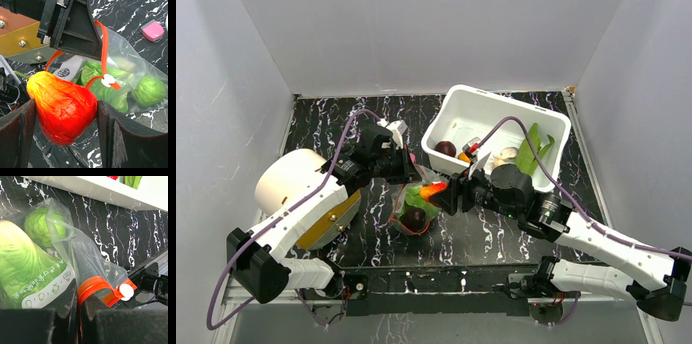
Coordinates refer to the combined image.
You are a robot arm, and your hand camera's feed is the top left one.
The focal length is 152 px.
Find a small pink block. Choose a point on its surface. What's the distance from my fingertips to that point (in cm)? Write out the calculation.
Where the fingertips would meet: at (67, 103), depth ≈ 14.9 cm
Small pink block: at (152, 29), depth ≈ 40.5 cm
Ahead = object depth - fingertip depth = 40.5 - 14.9 = 25.6 cm
Right of the fingertips ≈ 21.5 cm
Down from the fingertips ≈ -16.7 cm
Total distance = √(ahead² + right² + down²) = √(25.6² + 21.5² + (-16.7)²) = 37.4 cm
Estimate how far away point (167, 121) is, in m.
0.339
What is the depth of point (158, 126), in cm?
34.3
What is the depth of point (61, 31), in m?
0.171
